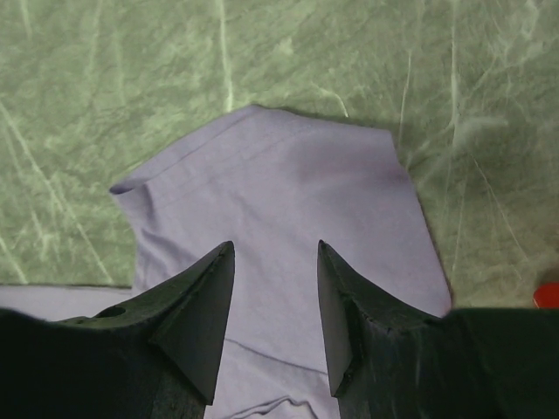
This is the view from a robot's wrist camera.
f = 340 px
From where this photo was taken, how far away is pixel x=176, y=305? 0.08 m
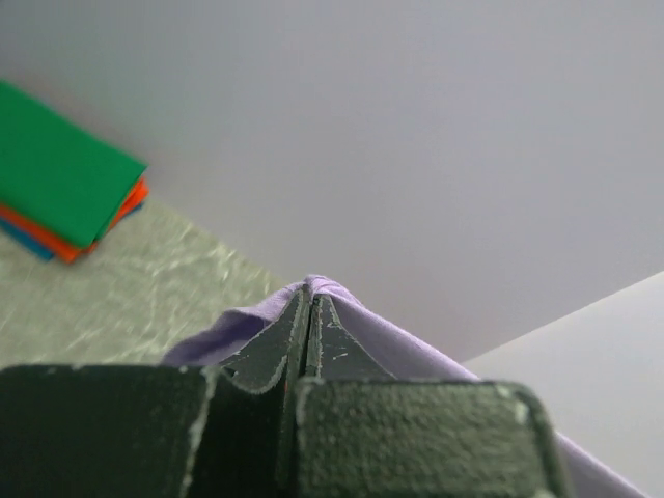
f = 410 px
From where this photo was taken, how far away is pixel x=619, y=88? 0.61 m
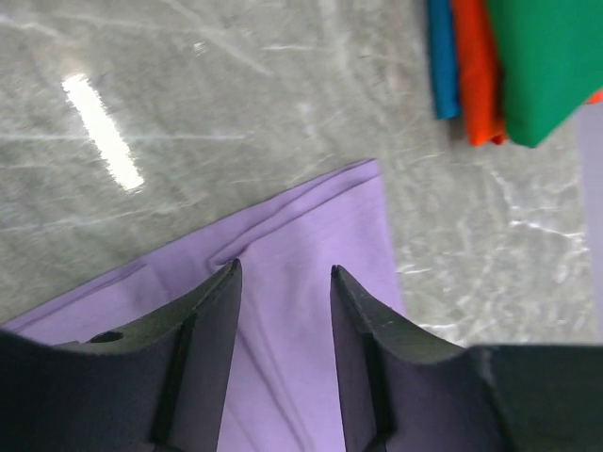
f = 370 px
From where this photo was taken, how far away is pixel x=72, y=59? 0.16 m
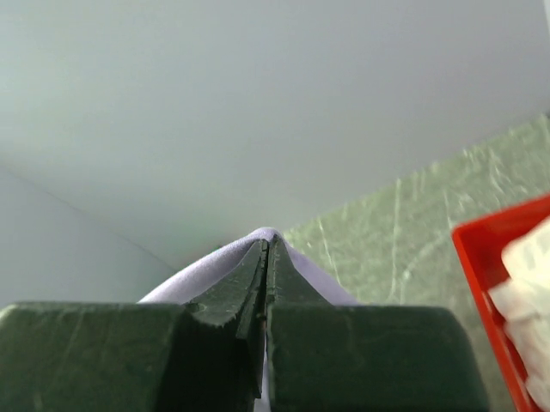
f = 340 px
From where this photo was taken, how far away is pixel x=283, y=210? 0.96 m
